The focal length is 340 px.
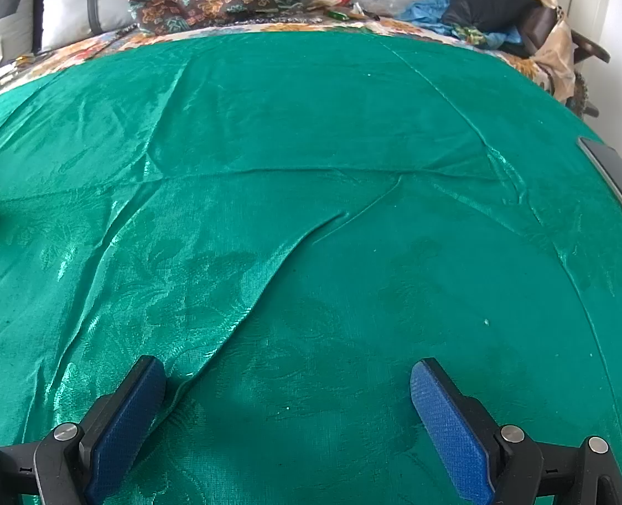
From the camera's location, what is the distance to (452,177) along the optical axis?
0.636 feet

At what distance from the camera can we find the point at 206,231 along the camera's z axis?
15.5cm

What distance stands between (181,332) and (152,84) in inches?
10.94

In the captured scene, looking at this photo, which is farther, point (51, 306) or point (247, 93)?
point (247, 93)

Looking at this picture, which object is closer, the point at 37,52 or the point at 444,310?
the point at 444,310

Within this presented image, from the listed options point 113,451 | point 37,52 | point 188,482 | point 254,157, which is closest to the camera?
point 113,451

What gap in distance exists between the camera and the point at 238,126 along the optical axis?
0.721 ft

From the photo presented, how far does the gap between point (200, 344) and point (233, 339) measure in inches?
0.50

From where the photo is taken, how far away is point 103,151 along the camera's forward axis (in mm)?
203

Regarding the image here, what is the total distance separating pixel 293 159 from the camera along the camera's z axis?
0.194m

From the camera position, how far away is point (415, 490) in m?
0.088

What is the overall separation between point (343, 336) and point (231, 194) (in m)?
0.094

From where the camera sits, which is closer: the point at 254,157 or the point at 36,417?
the point at 36,417

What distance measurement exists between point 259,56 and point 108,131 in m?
0.188

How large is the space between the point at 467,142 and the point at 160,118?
0.758 feet

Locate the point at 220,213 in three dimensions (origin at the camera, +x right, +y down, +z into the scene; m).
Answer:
(-0.044, -0.020, 0.164)

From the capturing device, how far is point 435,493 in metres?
0.087

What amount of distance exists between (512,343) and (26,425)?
0.203 m

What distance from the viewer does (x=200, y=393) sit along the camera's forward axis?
10.7 centimetres

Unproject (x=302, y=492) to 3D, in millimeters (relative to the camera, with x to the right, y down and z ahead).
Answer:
(-1, 75, 88)

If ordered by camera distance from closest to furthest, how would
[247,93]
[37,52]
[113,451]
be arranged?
1. [113,451]
2. [247,93]
3. [37,52]

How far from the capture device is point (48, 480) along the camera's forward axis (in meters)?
0.042

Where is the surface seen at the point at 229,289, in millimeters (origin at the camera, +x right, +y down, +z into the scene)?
(-33, 15, 135)
